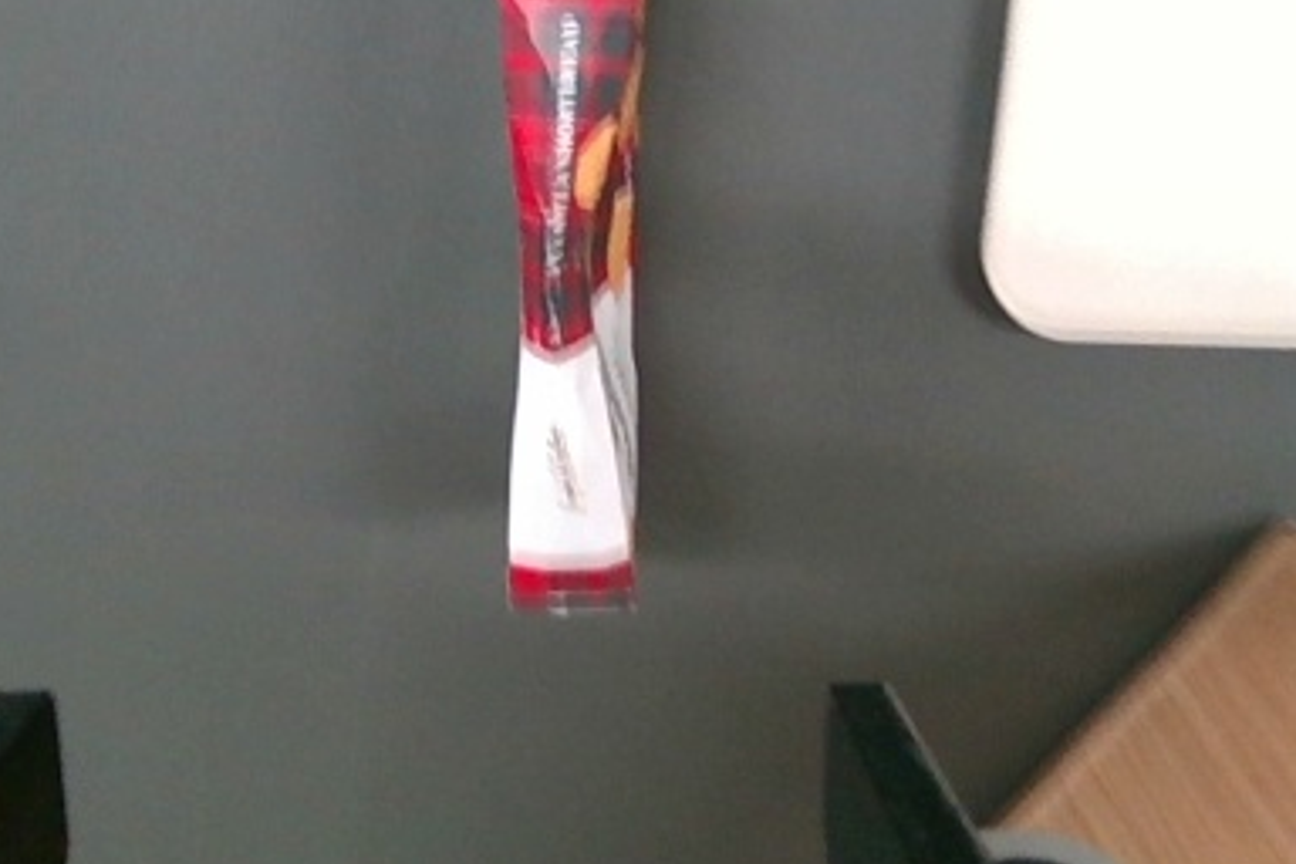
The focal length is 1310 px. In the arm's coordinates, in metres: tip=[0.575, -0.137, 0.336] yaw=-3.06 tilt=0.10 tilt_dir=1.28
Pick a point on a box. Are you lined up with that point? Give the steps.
Box: at (575, 264)
Going straight down, the gripper lands at: (512, 256)
Offset right in the picture ~ 0.019 m
Offset up in the picture ~ -0.001 m
Picture right, in the arm's axes = (cos(yaw), sin(yaw)) = (cos(-3.06), sin(-3.06)) = (-0.997, -0.082)
Picture up, in the arm's axes = (-sin(yaw), cos(yaw)) = (0.082, -0.997)
Move = offset right * picture right + offset up * picture up = 0.019 * (-0.997, -0.082) + (-0.001) * (0.082, -0.997) = (-0.019, -0.001) m
Target = tip + move = (0.575, -0.137) + (-0.019, -0.001) = (0.556, -0.138) m
Distance to move = sqrt((-0.019)**2 + (-0.001)**2) = 0.019 m
Lined up (within 0.02 m)? 0.019 < 0.02, so yes
